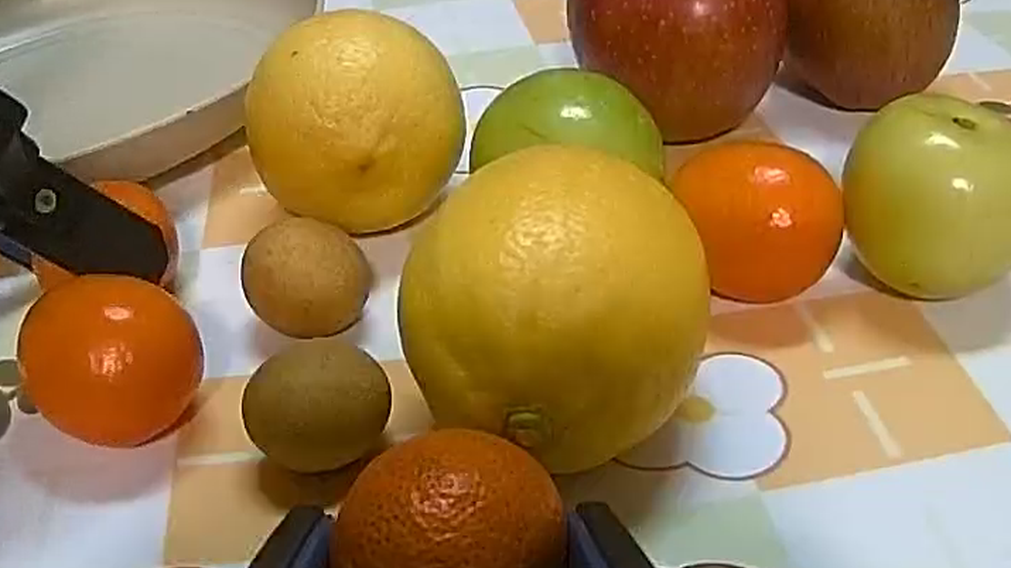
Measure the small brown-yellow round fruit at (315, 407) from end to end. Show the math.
Physical size ≈ 2.8 cm
Endpoints: (246, 431), (390, 383)
Size in pixels = √((390 − 246)² + (431 − 383)²) = 152 px
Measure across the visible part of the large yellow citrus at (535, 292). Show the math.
Physical size ≈ 5.3 cm
Endpoints: (415, 242), (697, 361)
Size in pixels = √((697 − 415)² + (361 − 242)²) = 306 px
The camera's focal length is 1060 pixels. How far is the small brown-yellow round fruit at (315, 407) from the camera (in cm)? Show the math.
Distance = focal length × physical size ÷ size in pixels = 1060 × 2.8 ÷ 152 = 19.5 cm
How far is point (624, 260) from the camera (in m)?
0.170
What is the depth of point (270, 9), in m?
0.381
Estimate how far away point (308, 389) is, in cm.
19.2
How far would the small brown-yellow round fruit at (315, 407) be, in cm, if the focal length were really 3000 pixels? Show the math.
Distance = focal length × physical size ÷ size in pixels = 3000 × 2.8 ÷ 152 = 55.3 cm
